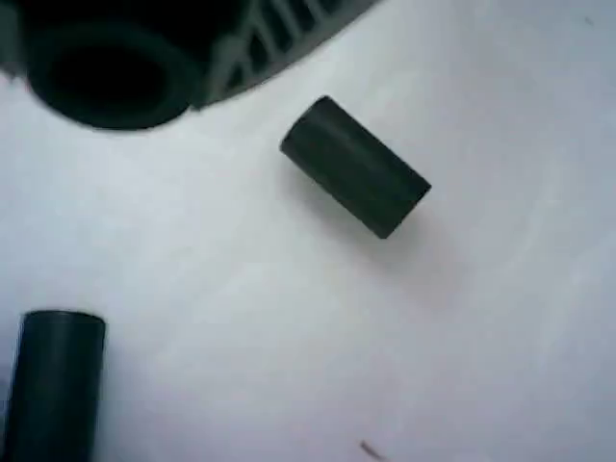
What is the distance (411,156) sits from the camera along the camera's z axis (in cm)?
24.6

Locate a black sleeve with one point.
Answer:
(355,166)

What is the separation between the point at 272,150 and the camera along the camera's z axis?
0.786ft
